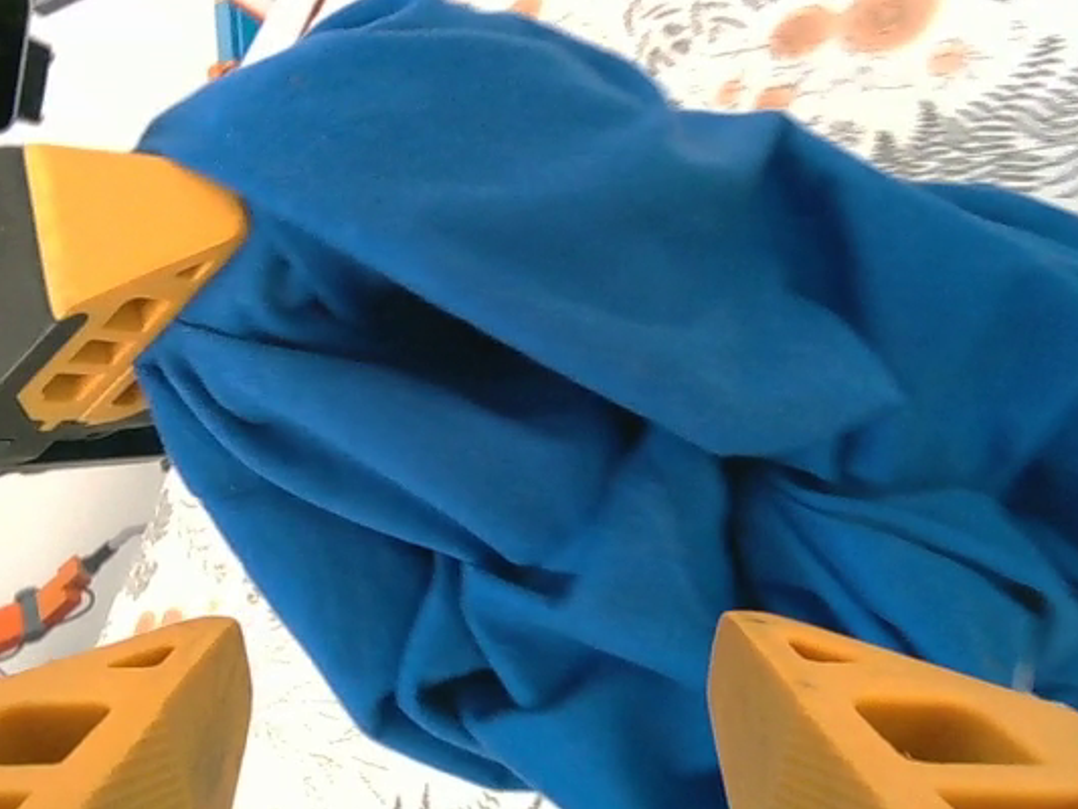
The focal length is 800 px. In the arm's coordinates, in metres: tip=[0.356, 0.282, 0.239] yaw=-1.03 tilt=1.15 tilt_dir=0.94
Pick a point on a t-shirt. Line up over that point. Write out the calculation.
T-shirt: at (595, 348)
Spot straight below the gripper: (972, 762)
Gap right in the image ≈ -0.009 m
Gap up in the image ≈ 0.070 m
Image right, in the arm's axes = (cos(yaw), sin(yaw)) = (cos(-1.03), sin(-1.03)) = (0.515, -0.857)
Image up, in the arm's axes = (-sin(yaw), cos(yaw)) = (0.857, 0.515)
Move = gap right × image right + gap up × image up = -0.009 × (0.515, -0.857) + 0.070 × (0.857, 0.515) = (0.055, 0.044) m
Goal = tip + move = (0.356, 0.282) + (0.055, 0.044) = (0.411, 0.326) m
Distance to move = √(0.055² + 0.044²) = 0.070 m
Lined up to begin with (within 0.02 m)? 0.070 ≥ 0.02, so no
